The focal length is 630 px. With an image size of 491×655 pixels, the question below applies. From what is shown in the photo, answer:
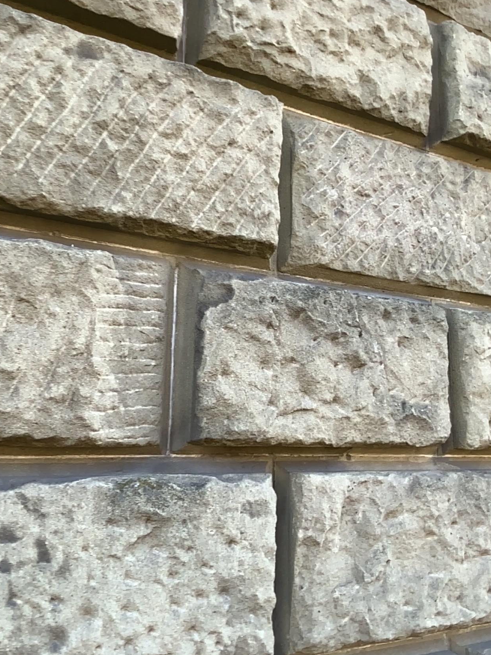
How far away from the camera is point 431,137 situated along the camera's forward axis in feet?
6.92

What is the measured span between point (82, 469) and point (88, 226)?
554 mm

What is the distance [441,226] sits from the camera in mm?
2028

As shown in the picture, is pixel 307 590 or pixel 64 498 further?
pixel 307 590

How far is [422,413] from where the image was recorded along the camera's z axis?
1814mm

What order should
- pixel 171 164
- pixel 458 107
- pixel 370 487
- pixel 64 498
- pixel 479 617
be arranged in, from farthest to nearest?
1. pixel 458 107
2. pixel 479 617
3. pixel 370 487
4. pixel 171 164
5. pixel 64 498

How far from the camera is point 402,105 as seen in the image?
6.56 feet

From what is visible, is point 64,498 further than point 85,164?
No

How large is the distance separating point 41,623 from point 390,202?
1.46 metres

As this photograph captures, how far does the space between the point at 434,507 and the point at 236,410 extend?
2.26 feet

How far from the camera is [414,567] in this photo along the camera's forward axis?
171 cm

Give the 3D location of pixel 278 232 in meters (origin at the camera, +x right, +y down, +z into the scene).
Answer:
(0.09, -0.26, 1.71)

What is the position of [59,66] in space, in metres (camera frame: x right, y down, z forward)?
(-0.42, -0.59, 1.40)

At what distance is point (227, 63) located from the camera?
1.68 meters

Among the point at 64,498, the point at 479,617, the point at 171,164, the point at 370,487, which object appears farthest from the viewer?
the point at 479,617

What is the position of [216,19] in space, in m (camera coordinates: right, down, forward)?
(-0.08, -0.82, 1.66)

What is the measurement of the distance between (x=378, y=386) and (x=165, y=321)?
0.62 m

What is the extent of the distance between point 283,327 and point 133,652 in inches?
31.7

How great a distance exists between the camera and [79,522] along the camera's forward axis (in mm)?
1284

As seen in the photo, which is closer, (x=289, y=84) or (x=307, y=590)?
(x=307, y=590)

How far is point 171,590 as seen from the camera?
4.46ft

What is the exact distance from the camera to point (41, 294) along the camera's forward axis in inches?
51.7

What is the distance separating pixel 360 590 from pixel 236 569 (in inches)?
15.8
